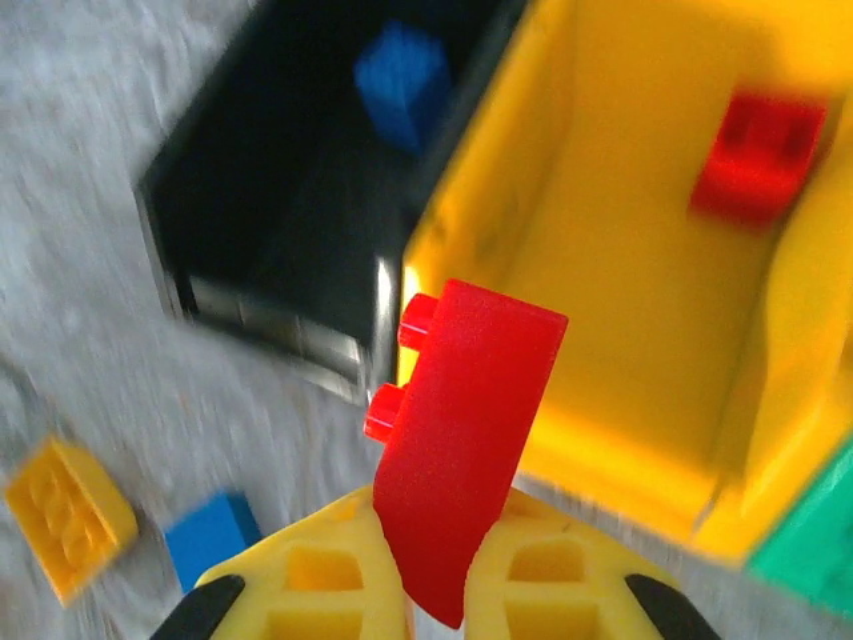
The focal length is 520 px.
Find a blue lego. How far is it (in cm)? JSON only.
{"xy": [404, 83], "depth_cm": 23.7}
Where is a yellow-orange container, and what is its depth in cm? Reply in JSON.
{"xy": [627, 280], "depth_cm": 22.0}
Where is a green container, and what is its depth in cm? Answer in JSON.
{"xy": [813, 547], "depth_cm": 14.0}
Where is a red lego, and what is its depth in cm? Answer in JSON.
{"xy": [464, 427], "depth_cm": 7.6}
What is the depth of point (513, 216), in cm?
21.0
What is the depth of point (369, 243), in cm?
25.6
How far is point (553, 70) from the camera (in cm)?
19.4
